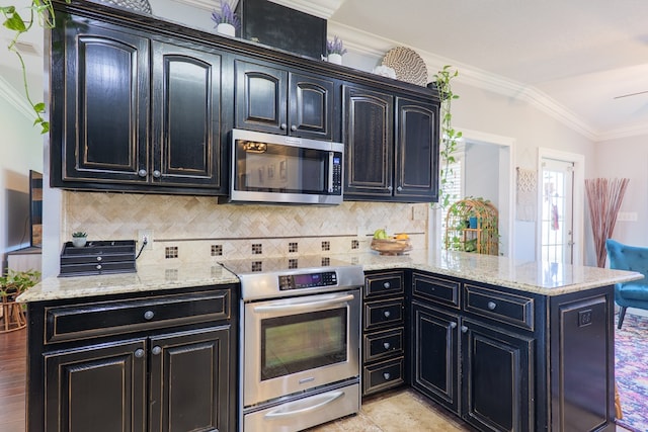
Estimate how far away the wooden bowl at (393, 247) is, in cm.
282.8
